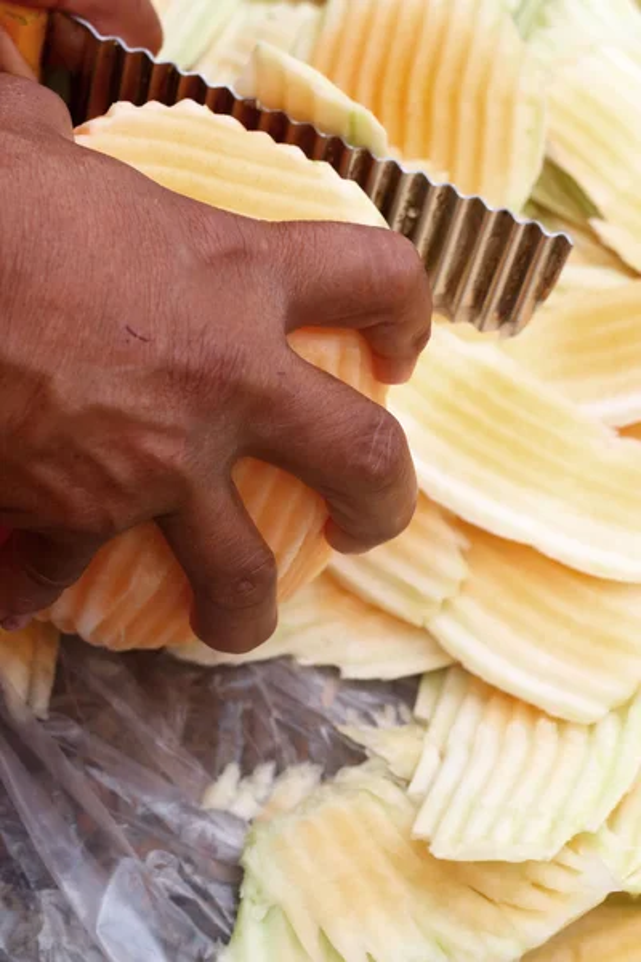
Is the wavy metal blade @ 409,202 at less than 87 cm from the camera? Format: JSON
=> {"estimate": true}
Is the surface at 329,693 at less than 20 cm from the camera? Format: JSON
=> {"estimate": false}
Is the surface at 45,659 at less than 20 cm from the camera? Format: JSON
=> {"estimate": false}
